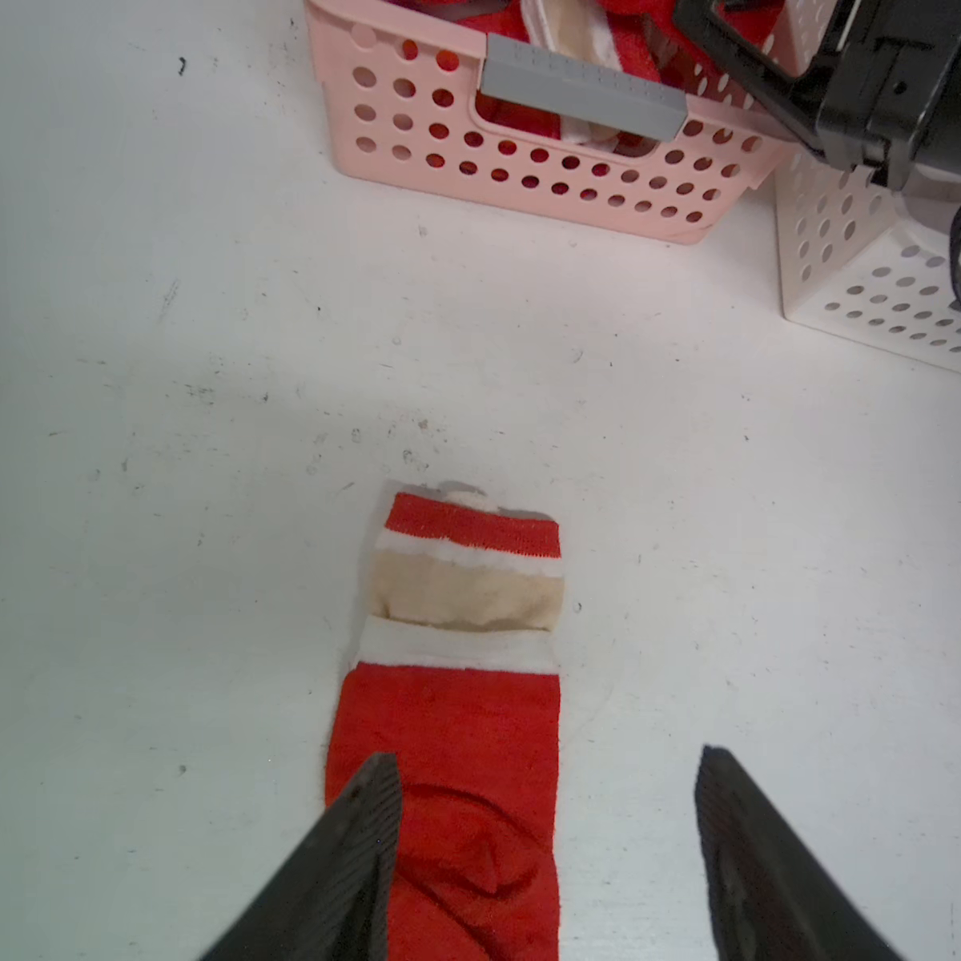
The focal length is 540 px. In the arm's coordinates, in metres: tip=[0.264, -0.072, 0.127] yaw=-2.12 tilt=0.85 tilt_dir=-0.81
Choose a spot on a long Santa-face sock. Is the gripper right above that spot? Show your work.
Long Santa-face sock: pixel (447, 698)
Going straight down, the gripper lands at: (466, 727)
Offset right in the image ≈ -0.008 m
Offset up in the image ≈ 0.009 m
Image right, in the arm's axes = (cos(yaw), sin(yaw)) = (cos(-2.12), sin(-2.12)) = (-0.522, -0.853)
Image up, in the arm's axes = (-sin(yaw), cos(yaw)) = (0.853, -0.522)
Move = offset right * image right + offset up * image up = -0.008 * (-0.522, -0.853) + 0.009 * (0.853, -0.522) = (0.012, 0.002) m
New position = tip + move = (0.264, -0.072) + (0.012, 0.002) = (0.276, -0.070) m
Distance to move = sqrt(0.012^2 + 0.002^2) = 0.012 m
Lined up (within 0.02 m)? 0.012 < 0.02, so yes
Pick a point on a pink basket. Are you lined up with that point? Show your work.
Pink basket: pixel (399, 65)
Going straight down, the gripper lands at: (466, 727)
Offset right in the image ≈ -0.045 m
Offset up in the image ≈ 0.213 m
Image right, in the arm's axes = (cos(yaw), sin(yaw)) = (cos(-2.12), sin(-2.12)) = (-0.522, -0.853)
Image up, in the arm's axes = (-sin(yaw), cos(yaw)) = (0.853, -0.522)
Move = offset right * image right + offset up * image up = -0.045 * (-0.522, -0.853) + 0.213 * (0.853, -0.522) = (0.205, -0.073) m
New position = tip + move = (0.264, -0.072) + (0.205, -0.073) = (0.469, -0.145) m
Distance to move = sqrt(0.205^2 + (-0.073)^2) = 0.218 m
Lined up (within 0.02 m)? 0.218 >= 0.02, so no
